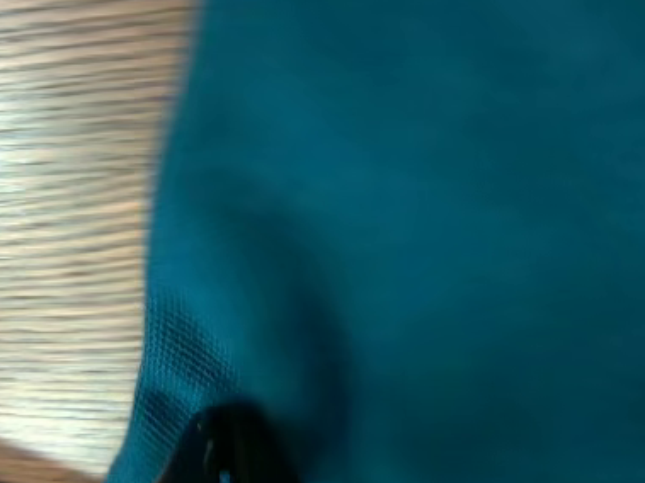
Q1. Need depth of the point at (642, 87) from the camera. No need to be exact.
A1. roughly 80 mm

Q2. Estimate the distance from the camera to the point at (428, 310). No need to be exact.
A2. roughly 94 mm

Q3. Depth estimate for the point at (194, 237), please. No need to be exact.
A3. roughly 88 mm

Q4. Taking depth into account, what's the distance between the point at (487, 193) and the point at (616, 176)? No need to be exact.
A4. roughly 18 mm

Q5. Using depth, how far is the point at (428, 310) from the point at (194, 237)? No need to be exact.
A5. roughly 40 mm

